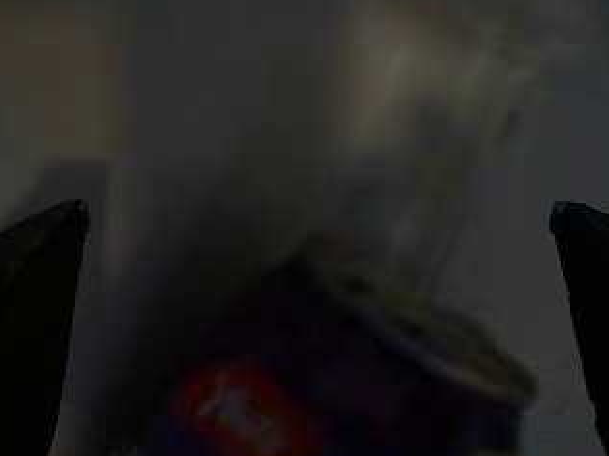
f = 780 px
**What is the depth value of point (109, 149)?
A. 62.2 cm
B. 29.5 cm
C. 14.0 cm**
C

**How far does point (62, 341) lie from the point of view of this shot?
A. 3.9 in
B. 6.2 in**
A

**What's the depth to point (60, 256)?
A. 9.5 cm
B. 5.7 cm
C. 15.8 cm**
A

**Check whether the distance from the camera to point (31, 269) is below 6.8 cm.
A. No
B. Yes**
A

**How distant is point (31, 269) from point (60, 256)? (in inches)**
0.3 in

